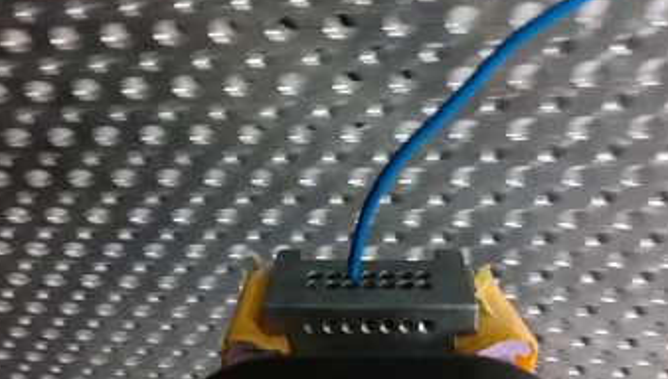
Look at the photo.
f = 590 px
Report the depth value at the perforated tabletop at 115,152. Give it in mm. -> Roughly 248 millimeters.
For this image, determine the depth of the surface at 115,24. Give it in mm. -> About 214 millimeters from the camera.
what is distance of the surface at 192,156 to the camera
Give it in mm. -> Close to 242 millimeters.
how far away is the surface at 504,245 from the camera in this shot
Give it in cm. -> Estimated at 24.1 centimeters.
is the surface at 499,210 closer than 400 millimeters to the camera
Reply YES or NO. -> YES
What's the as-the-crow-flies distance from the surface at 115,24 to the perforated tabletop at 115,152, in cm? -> Looks like 5.6 centimeters.
